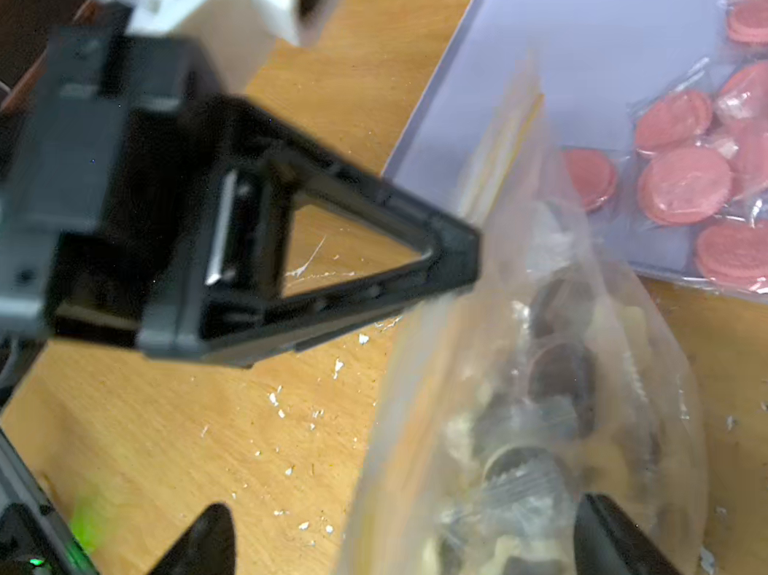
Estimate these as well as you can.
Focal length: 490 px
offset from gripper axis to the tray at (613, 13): right: 6.6 inches, up: 2.8 inches
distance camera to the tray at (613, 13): 15.1 inches
